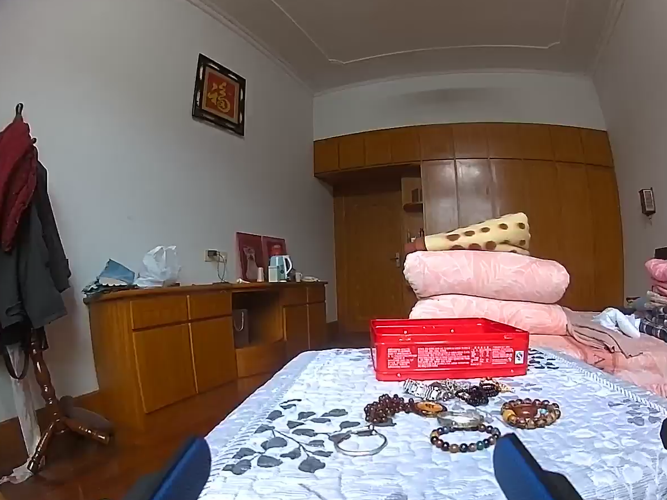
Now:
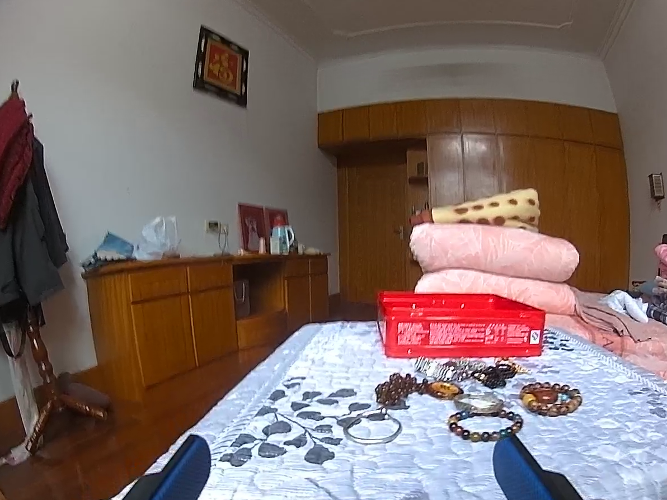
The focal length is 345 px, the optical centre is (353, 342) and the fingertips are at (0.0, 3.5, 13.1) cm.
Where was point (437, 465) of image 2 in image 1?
[417, 472]
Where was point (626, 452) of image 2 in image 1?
[599, 458]
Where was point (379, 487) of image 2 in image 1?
[364, 491]
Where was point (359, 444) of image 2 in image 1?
[348, 456]
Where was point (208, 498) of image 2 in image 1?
out of view
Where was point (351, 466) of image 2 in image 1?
[339, 474]
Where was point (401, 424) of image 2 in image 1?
[387, 438]
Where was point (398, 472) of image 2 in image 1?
[382, 478]
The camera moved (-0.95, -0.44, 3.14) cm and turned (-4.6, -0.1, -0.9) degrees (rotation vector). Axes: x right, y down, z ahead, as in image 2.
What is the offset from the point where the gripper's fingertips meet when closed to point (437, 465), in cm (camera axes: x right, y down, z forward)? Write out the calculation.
Same point in image 1: (417, 472)
Lens distortion: small
With the camera's turn undone = (417, 472) rotated by (4.6, 0.1, 0.9) degrees = (414, 442)
Parallax in x = 414 - 437 = -23 px
Pixels from centre = 414 - 353 = 61 px
Depth = (focal length * move right - pixels from centre * move ahead) / parallax = (345 * (-0.95) - 61 * 3.14) / (-23) = (-327.75 - 191.54) / (-23) = -519.29 / (-23) = 22.6 cm
Right of the camera: about 5.8 cm
Down from the camera: about 8.6 cm
Offset = (right, down, depth) - fingertips = (5.8, 8.6, 22.6) - (0.0, 3.5, 13.1) = (5.8, 5.1, 9.5) cm
Between the fingers? no
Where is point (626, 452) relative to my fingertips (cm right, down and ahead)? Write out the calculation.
Same point in image 1: (599, 458)
Lens distortion: too large to triangulate
Depth by eye: about 19.2 cm
Right of the camera: about 20.9 cm
Down from the camera: about 8.4 cm
Offset = (right, down, depth) - fingertips = (20.9, 8.4, 19.2) - (0.0, 3.5, 13.1) = (20.9, 4.9, 6.1) cm
Between the fingers? no
